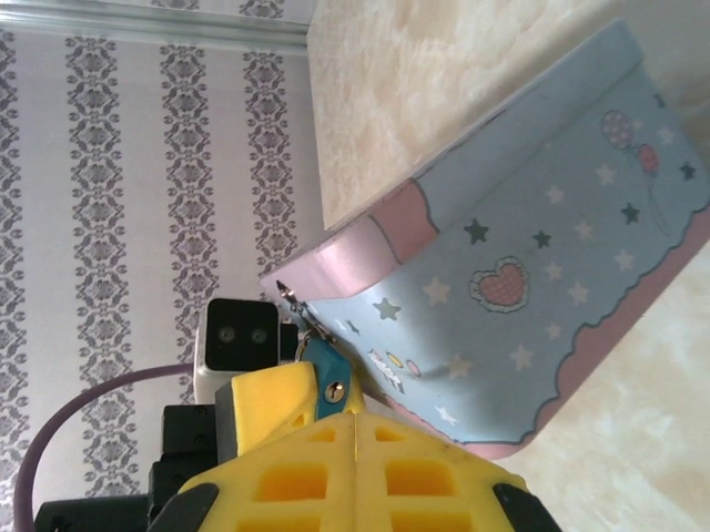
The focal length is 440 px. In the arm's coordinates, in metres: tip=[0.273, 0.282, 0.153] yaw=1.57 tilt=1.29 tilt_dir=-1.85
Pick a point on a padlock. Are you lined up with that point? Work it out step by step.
Padlock: at (330, 378)
Going straight down, the gripper lands: right of the image
Offset right in the image ≈ -0.062 m
Offset up in the image ≈ -0.015 m
Image right, in the arm's axes = (cos(yaw), sin(yaw)) = (cos(1.57), sin(1.57)) = (0.001, 1.000)
Image up, in the arm's axes = (-sin(yaw), cos(yaw)) = (-1.000, 0.001)
Move = offset right * image right + offset up * image up = -0.062 * (0.001, 1.000) + (-0.015) * (-1.000, 0.001) = (0.015, -0.062) m
Goal = tip + move = (0.273, 0.282) + (0.015, -0.062) = (0.288, 0.220) m
Distance to move = sqrt(0.015^2 + (-0.062)^2) = 0.064 m
Lined up (within 0.02 m)? 0.064 >= 0.02, so no
